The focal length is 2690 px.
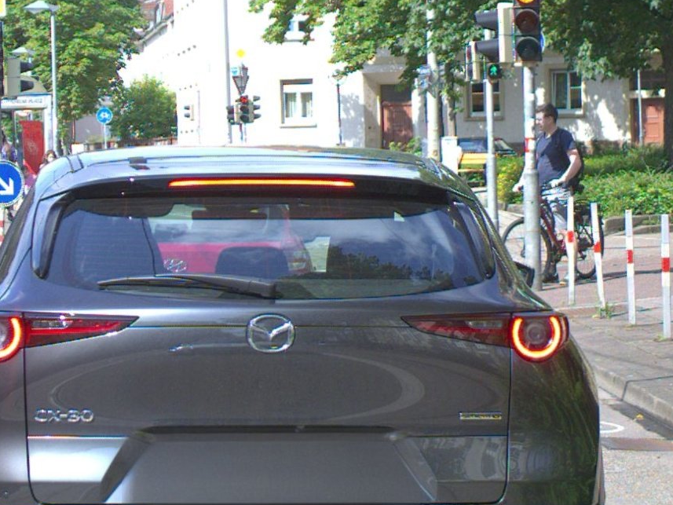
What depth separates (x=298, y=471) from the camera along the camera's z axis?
666 cm

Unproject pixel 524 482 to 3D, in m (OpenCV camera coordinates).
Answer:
(0.45, 0.55, 6.56)

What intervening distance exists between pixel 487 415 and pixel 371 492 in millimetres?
335

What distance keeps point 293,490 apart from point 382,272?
0.66 metres

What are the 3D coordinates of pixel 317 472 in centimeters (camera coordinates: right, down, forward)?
(-5, 54, 669)

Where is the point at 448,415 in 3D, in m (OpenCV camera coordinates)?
(0.27, 0.39, 6.55)

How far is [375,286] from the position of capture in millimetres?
7313

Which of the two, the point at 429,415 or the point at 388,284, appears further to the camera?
the point at 388,284

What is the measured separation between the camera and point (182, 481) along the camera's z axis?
20.5 feet

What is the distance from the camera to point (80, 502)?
6483mm

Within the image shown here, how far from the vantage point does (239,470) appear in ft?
21.8

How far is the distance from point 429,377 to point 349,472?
1.02 ft

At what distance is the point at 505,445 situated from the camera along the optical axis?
6.55m

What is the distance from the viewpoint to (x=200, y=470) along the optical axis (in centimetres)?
663

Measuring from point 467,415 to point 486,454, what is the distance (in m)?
0.10

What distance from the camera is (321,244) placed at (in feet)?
28.7

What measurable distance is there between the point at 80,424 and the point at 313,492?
0.59 metres

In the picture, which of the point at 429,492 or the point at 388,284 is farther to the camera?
the point at 388,284

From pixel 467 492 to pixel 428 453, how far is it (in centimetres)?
14

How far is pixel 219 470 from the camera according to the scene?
662 cm
